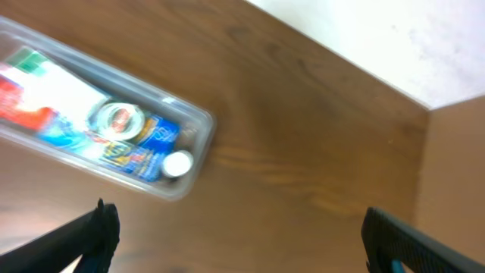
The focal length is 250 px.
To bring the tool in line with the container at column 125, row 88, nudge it left.
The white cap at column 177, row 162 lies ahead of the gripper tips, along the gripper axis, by 0.207 m.
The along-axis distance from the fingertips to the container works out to 0.354 m.
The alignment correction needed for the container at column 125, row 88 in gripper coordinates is 0.205 m left and 0.032 m down.
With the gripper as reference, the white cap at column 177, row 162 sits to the left.
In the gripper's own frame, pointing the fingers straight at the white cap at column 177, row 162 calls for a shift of 0.084 m left and 0.096 m down.
